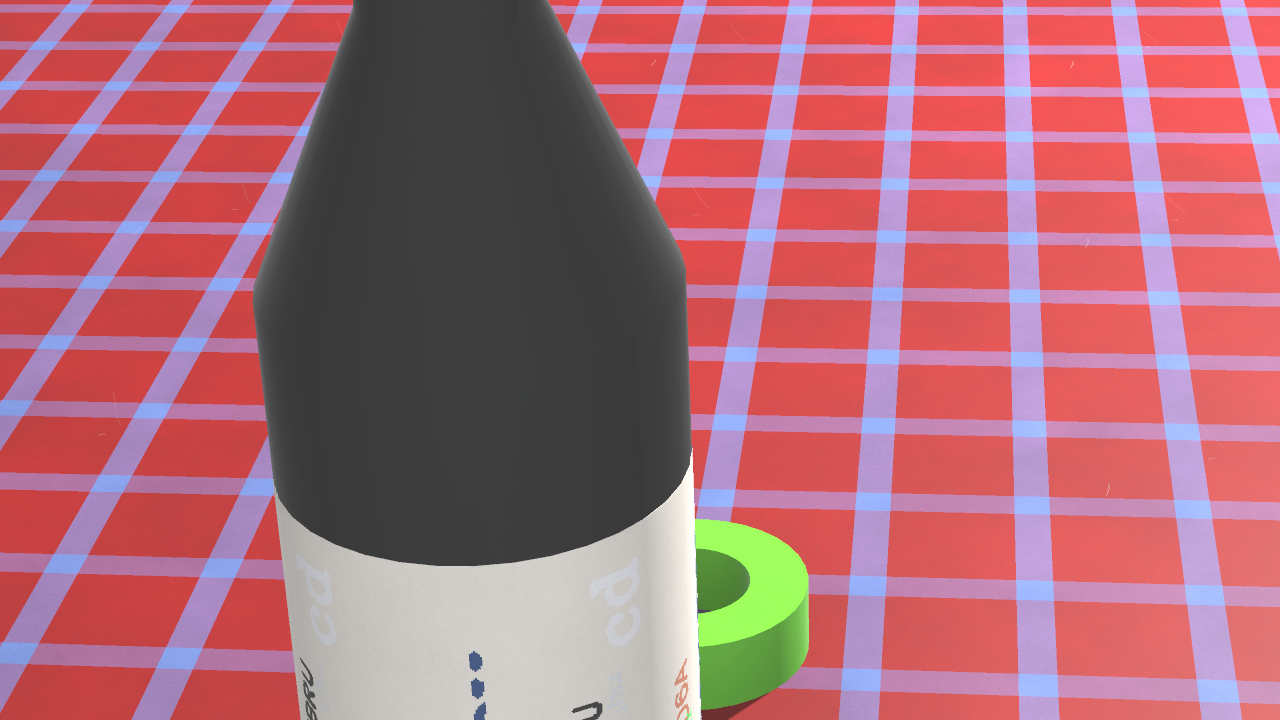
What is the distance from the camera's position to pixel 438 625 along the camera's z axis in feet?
1.51

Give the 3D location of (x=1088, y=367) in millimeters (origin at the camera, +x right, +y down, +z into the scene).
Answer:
(139, 2, 828)

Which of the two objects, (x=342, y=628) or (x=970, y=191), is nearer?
(x=342, y=628)

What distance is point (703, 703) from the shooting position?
0.67 meters

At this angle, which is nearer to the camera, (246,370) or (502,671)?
(502,671)

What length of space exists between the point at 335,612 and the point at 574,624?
0.139 ft

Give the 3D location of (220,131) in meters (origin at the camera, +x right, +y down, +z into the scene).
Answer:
(-0.161, -0.088, 1.026)

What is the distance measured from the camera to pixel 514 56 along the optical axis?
436 millimetres

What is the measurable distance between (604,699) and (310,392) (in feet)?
0.25

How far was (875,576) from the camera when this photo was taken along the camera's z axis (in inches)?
28.59

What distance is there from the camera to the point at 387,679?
46.9cm

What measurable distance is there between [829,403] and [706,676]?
0.16 metres

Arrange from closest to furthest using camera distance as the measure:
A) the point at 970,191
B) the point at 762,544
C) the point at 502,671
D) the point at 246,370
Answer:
the point at 502,671 → the point at 762,544 → the point at 246,370 → the point at 970,191

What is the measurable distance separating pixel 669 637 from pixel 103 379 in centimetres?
40.6

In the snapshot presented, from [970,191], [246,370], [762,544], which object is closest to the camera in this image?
[762,544]

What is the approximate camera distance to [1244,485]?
2.499ft

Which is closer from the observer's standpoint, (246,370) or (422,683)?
(422,683)

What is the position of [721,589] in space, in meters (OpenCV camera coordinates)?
(0.022, 0.061, 0.709)

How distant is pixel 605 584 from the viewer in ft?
1.52

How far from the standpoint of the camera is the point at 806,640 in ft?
2.27

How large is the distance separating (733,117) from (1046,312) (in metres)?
0.20

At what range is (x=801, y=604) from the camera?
0.68 metres

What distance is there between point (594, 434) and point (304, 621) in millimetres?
70
